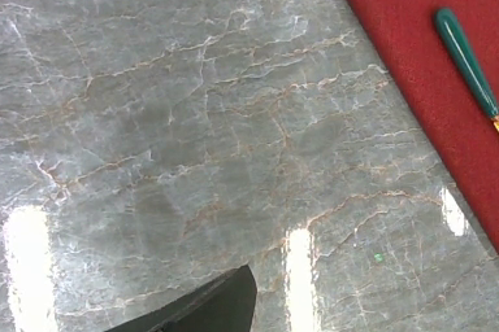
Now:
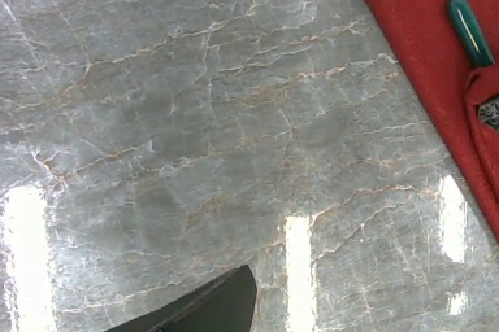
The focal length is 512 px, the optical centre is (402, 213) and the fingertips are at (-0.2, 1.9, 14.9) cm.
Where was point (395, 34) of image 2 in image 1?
[385, 45]
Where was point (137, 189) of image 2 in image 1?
[136, 196]
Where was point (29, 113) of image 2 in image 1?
[33, 124]
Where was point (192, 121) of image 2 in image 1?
[189, 130]
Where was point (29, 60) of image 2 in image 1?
[33, 74]
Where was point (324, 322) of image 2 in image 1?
[319, 324]
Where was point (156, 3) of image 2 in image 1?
[154, 19]
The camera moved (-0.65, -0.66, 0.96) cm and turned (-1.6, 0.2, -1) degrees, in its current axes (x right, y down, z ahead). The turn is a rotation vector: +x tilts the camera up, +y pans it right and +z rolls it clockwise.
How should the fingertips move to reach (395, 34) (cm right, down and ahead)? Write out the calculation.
Same point in image 1: (385, 45)
Lens distortion: small
Without the rotation = (385, 45) rotated by (1.6, -0.2, 1) degrees = (386, 29)
Disparity in x = 386 - 395 = -9 px, too small to triangulate
Depth ≈ 31.4 cm
Right of the camera = (x - centre x) × depth / focal length = (395 - 402) × 31.4 / 512 = -0.4 cm
Down from the camera = (y - centre y) × depth / focal length = (34 - 213) × 31.4 / 512 = -11.0 cm
From the fingertips = (right, down, depth) - fingertips = (-0.4, -11.0, 31.4) - (-0.2, 1.9, 14.9) = (-0.2, -12.9, 16.5) cm
Between the fingers? no
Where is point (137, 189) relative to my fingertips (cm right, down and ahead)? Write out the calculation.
Same point in image 1: (136, 196)
Lens distortion: small
Without the rotation = (136, 196) rotated by (1.6, -0.2, 1) degrees = (134, 177)
Disparity in y = 177 - 189 = -12 px
Pixels from centre = 177 - 213 = -36 px
Depth = (focal length × move down - pixels from centre × move ahead) / disparity = (512 × (-0.66) - (-36) × 0.96) / (-12) = (-337.92 - (-34.56)) / (-12) = -303.36 / (-12) = 25.3 cm
Right of the camera ≈ -13.3 cm
Down from the camera ≈ -1.2 cm
From the fingertips = (right, down, depth) - fingertips = (-13.3, -1.2, 25.3) - (-0.2, 1.9, 14.9) = (-13.1, -3.1, 10.4) cm
Between the fingers? no
